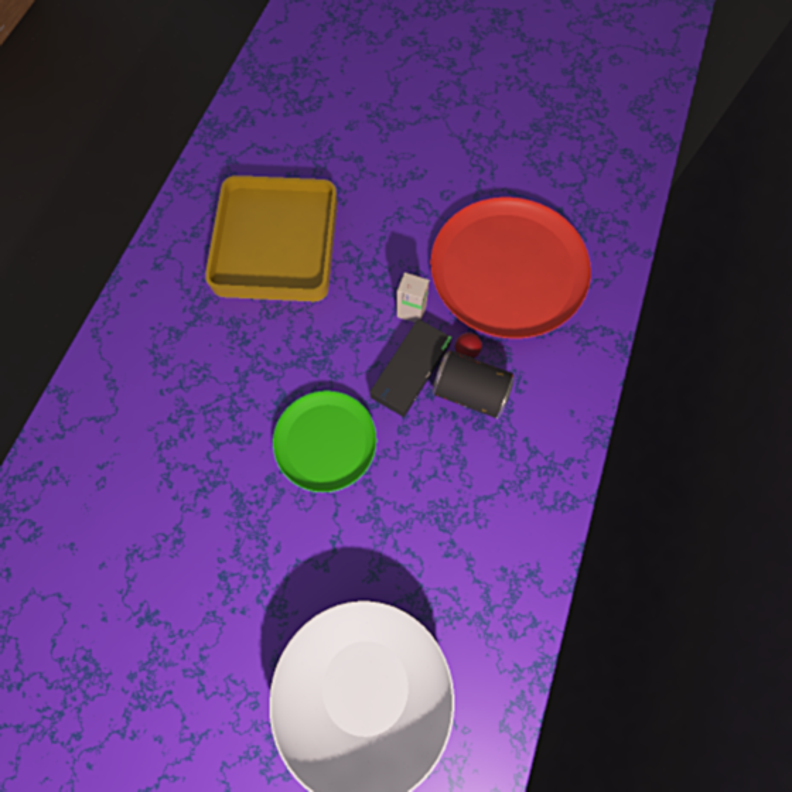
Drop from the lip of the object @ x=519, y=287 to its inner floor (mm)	19
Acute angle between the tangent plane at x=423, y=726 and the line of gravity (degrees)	44
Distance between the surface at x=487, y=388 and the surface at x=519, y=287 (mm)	225
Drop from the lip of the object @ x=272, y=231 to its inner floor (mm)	25
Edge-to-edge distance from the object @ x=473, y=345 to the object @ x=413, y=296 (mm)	69
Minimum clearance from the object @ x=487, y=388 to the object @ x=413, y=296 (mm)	78
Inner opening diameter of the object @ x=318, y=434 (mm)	154
